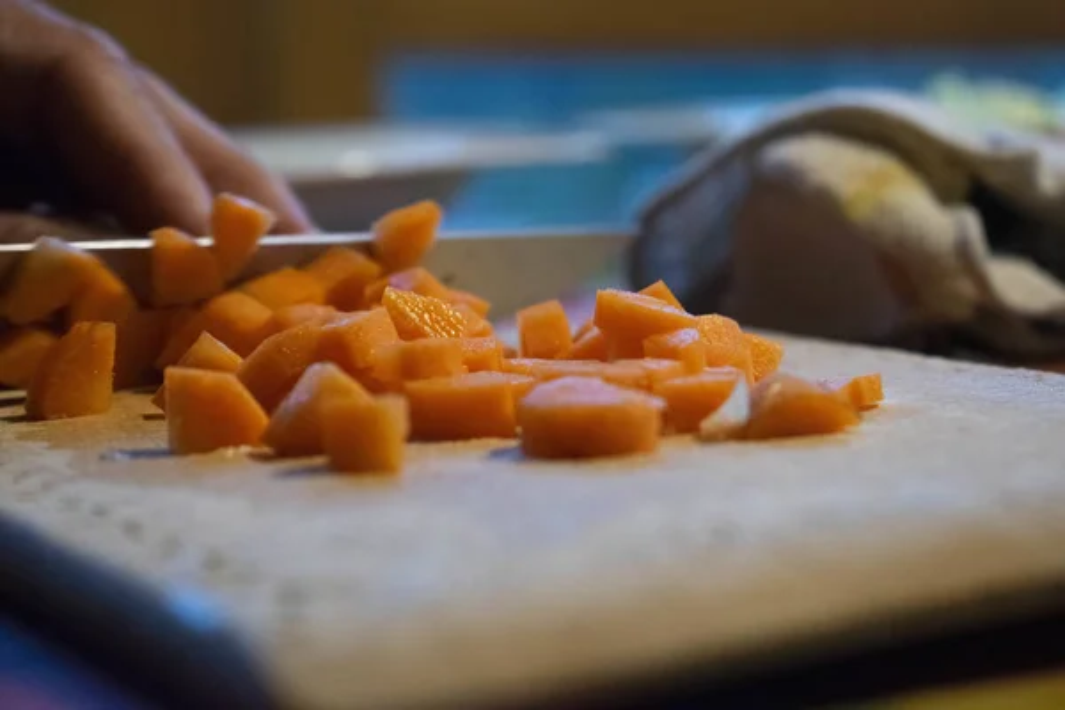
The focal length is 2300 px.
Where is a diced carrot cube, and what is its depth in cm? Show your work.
Pixel: (588, 419)
Endpoints: (519, 419), (661, 421)
Span in pixels = sqrt((661 - 519)^2 + (421 - 419)^2) = 142 px
Actual span: about 1.9 cm
Depth = focal length * actual span / span in pixels = 2300 * 1.9 / 142 = 30.8 cm
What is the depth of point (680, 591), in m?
0.255
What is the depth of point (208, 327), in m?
0.369
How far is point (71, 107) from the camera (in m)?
0.401
